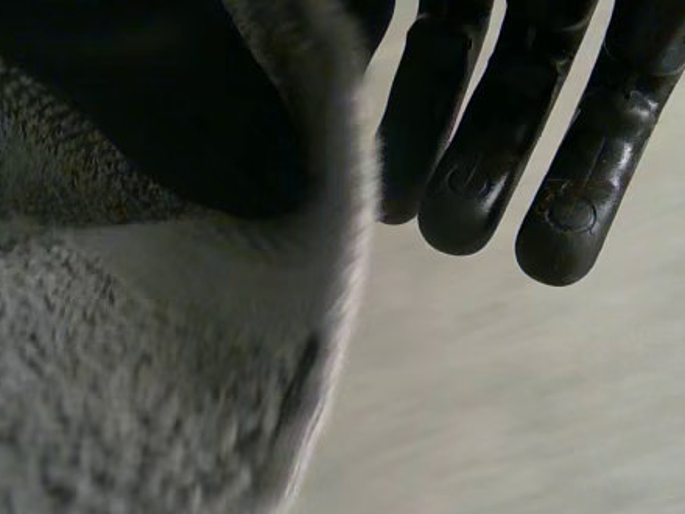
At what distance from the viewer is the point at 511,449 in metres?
0.582

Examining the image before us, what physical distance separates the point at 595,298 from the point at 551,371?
85 millimetres

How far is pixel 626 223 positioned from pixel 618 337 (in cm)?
11.4

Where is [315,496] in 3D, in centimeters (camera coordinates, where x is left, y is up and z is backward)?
(2.5, -22.0, -56.2)

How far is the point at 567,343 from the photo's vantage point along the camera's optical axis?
591 mm

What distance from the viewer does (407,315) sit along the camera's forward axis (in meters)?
0.574

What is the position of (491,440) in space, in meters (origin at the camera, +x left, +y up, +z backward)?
(-0.143, -0.176, -0.580)

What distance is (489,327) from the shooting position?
1.910ft

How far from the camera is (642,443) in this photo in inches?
23.49

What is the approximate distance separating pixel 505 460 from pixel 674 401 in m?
0.188

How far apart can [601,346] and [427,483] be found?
21.8 centimetres

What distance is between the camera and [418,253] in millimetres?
577

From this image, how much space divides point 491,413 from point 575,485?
0.375 feet

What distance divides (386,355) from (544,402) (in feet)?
0.536

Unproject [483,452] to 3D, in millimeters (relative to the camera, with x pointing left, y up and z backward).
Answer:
(-135, -188, -579)

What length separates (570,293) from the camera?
59.3 centimetres

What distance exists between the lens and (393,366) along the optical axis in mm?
572

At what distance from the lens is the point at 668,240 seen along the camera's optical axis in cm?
60.5
